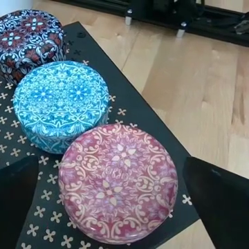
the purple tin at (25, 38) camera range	15.9 cm.
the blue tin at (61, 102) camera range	13.9 cm.
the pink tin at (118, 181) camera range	11.5 cm.
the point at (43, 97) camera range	13.9 cm.
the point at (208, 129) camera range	35.4 cm.
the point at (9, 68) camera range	15.7 cm.
